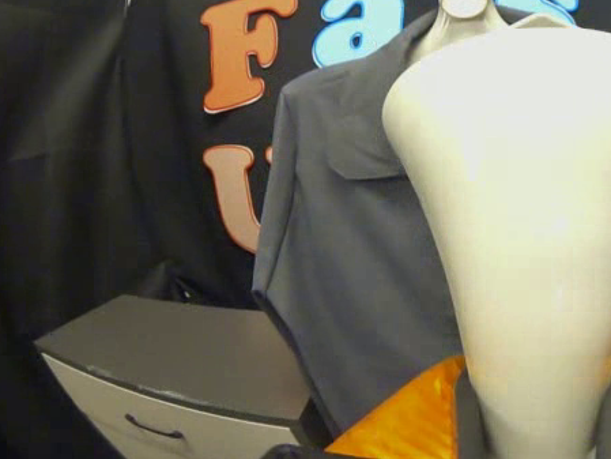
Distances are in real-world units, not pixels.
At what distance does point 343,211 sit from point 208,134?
0.883 meters

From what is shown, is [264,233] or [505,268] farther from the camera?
[264,233]

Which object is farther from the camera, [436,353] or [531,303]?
[436,353]

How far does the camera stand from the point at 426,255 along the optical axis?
372mm

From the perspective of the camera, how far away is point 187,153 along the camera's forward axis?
4.075ft

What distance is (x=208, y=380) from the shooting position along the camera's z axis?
607 millimetres

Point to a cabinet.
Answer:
(184, 401)

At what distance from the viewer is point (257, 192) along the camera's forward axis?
1.170 meters

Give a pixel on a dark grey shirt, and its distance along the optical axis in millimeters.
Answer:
(346, 259), 406 millimeters

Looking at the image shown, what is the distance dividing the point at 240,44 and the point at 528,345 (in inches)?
45.35

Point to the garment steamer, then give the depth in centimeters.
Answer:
(545,259), 9.5 centimeters

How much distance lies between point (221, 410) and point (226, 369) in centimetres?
10.3

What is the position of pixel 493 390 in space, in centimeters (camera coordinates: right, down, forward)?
(4.5, 5.1, 10.7)

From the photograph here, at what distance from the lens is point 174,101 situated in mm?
1219

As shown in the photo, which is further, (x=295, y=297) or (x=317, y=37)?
(x=317, y=37)

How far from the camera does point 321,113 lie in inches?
16.16

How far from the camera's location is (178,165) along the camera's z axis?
4.149ft

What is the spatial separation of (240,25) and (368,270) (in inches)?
37.19

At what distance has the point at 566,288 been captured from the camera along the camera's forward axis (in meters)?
0.093

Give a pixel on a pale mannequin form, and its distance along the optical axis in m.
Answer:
[464,6], 0.333 m

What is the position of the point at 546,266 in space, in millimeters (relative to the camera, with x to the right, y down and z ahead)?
(56, 11, 95)
